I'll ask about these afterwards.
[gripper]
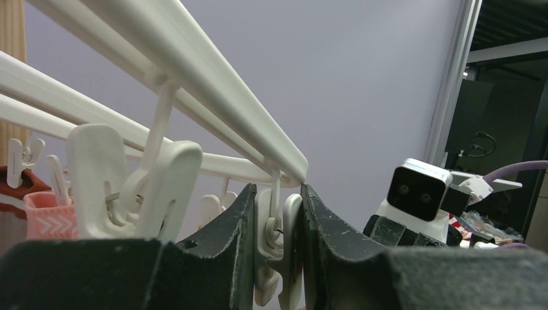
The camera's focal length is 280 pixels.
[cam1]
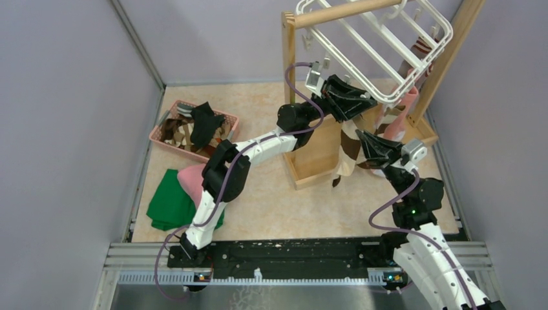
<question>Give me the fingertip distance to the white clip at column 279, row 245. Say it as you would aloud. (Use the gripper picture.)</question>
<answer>three centimetres</answer>
